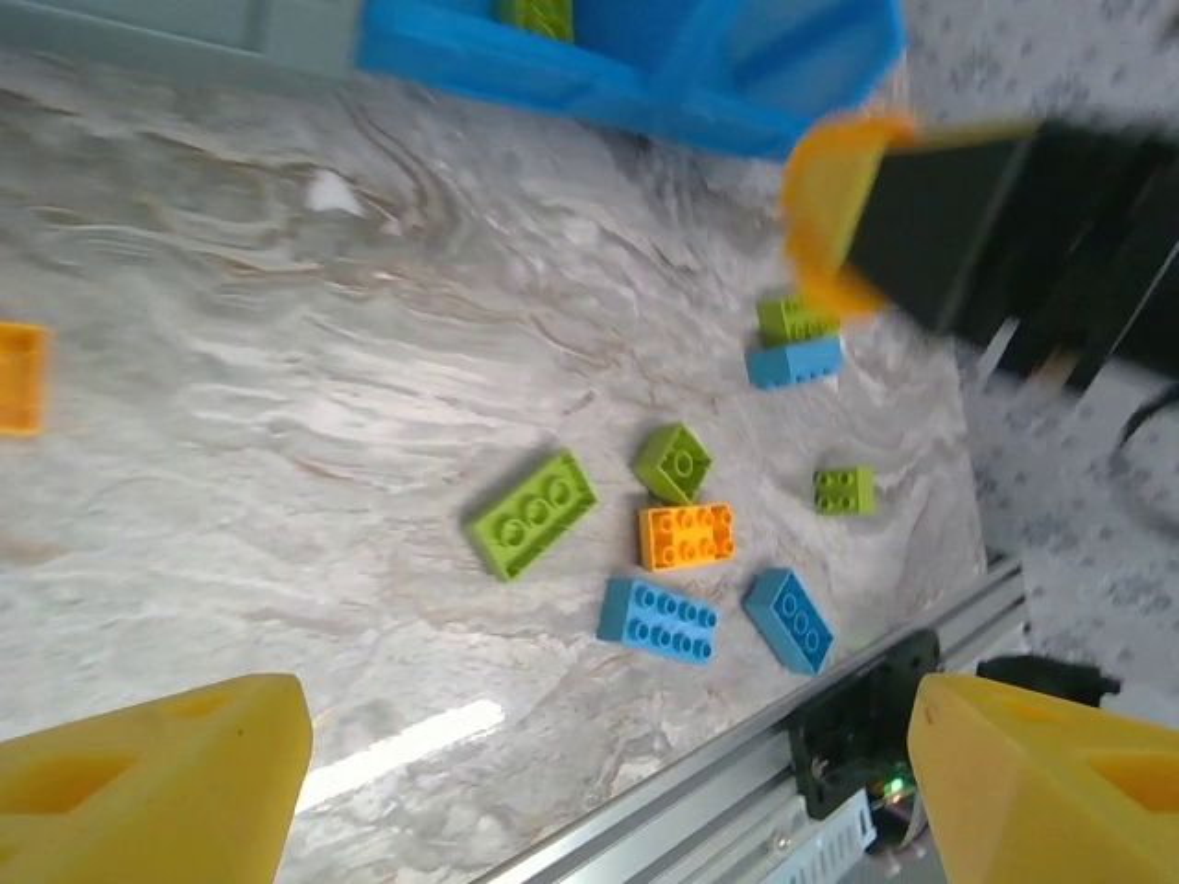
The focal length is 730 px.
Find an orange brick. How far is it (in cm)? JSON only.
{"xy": [682, 535], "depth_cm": 38.0}
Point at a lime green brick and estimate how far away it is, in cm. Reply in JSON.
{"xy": [513, 533], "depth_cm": 32.5}
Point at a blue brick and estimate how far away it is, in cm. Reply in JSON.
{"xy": [649, 617], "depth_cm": 35.9}
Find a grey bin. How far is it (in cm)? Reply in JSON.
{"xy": [255, 45], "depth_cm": 23.0}
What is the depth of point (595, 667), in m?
0.357
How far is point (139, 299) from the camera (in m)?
0.244
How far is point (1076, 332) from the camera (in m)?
0.174
